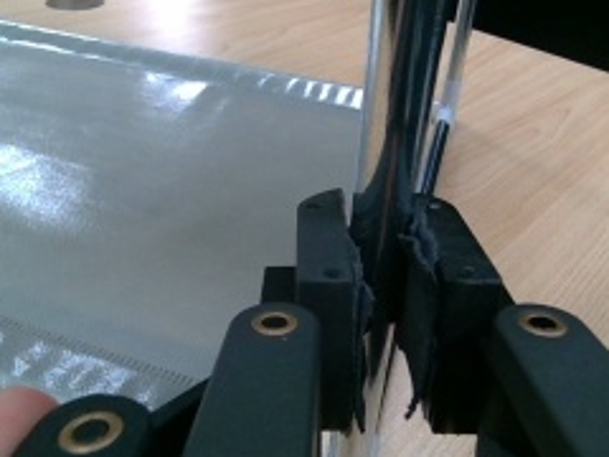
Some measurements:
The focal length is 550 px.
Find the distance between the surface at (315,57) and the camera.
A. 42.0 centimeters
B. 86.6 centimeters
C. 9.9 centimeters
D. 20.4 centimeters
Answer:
A
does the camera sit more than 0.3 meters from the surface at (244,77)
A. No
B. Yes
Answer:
B
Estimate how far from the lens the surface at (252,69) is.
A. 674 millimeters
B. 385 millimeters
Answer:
B
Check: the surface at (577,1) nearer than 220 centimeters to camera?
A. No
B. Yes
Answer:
B
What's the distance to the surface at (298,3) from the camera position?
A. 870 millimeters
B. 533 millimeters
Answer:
B
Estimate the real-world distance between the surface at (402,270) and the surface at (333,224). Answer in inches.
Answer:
0.6 inches
